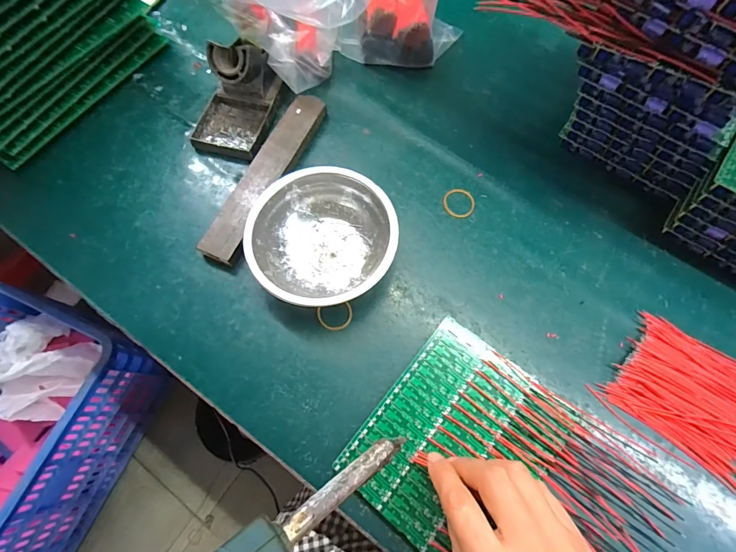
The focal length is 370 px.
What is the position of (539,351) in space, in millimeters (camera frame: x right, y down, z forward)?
(146, 64, 319)

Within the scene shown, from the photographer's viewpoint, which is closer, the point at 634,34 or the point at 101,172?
the point at 634,34

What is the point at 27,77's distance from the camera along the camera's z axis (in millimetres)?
365

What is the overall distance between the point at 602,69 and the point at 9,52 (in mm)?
528

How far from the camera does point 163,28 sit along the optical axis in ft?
1.486

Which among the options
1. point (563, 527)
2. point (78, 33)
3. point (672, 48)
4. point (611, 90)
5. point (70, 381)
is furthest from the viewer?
point (70, 381)

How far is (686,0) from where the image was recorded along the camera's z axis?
22.8 cm

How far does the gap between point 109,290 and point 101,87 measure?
0.243 meters

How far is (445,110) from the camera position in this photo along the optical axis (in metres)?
0.408

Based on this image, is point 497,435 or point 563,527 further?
point 497,435

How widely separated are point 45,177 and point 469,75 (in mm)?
468

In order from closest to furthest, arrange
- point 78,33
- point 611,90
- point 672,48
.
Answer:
point 672,48, point 611,90, point 78,33

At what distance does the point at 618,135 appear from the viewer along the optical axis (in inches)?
13.57

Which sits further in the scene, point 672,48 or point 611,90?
point 611,90

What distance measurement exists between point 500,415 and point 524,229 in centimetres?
17.3

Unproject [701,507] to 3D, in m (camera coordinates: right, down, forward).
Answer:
(0.244, 0.169, 0.274)

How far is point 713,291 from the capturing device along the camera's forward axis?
33.5cm

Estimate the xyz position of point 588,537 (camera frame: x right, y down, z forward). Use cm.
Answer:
(15.8, 18.8, 26.8)

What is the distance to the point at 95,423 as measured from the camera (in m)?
0.748

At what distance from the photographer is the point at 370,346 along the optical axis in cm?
32.3

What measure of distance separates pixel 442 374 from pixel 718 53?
286 mm

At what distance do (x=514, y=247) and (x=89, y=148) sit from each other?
0.452 m

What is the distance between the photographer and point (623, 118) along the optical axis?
328 mm
